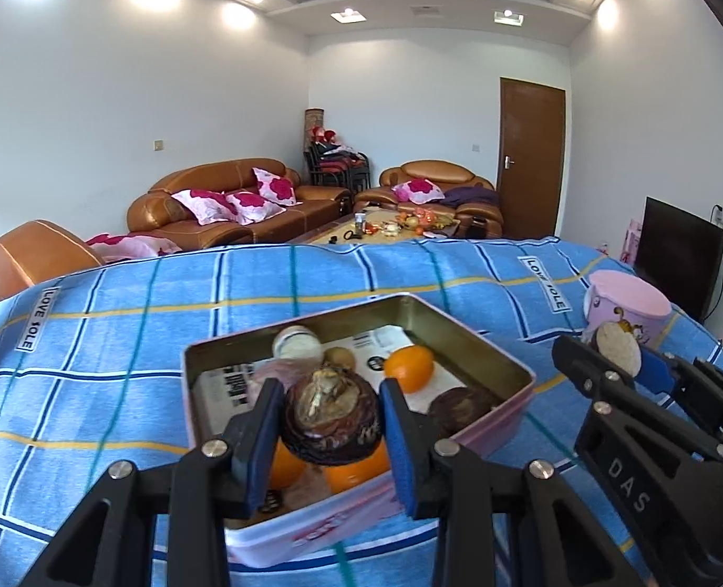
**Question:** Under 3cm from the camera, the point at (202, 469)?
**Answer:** No

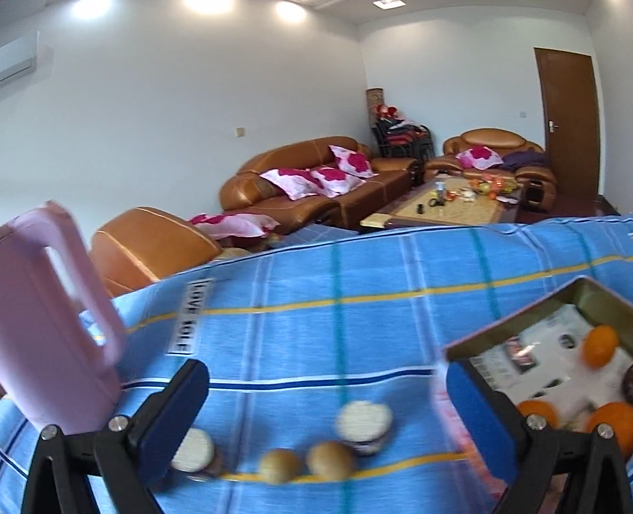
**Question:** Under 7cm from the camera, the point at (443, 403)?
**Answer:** No

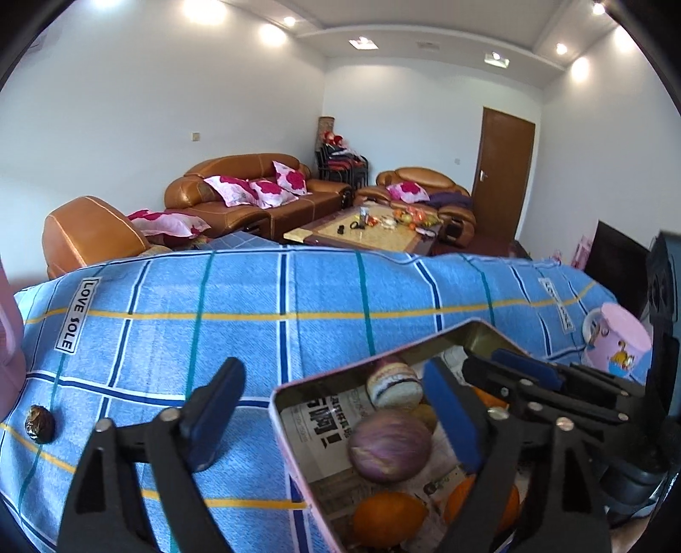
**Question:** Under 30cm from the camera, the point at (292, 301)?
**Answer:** Yes

